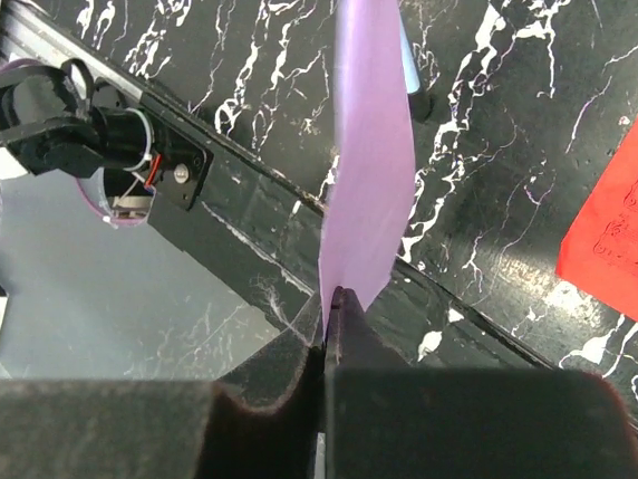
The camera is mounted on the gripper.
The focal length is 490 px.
Measured from the camera, is the table at (508,192) farther than the spot at (39,162)? Answer yes or no.
no

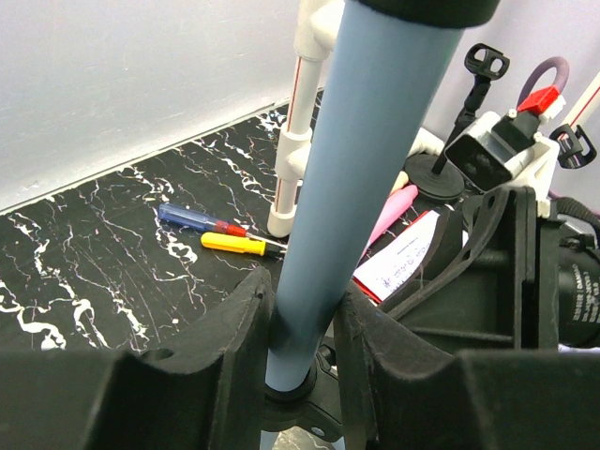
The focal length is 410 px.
Measured from the camera, is the yellow screwdriver at (232,245) farther than the spot at (340,245)? Answer yes or no.
yes

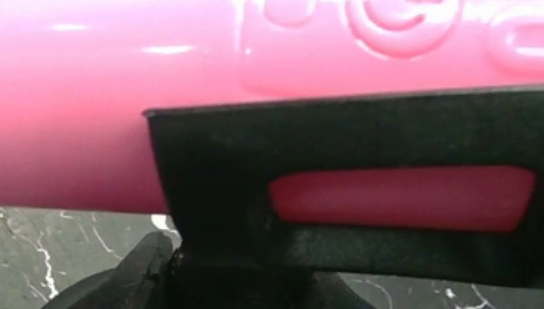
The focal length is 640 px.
Measured from the camera, is the spot at (124,300) farther than the clip at (408,185)? Answer yes or no.
yes

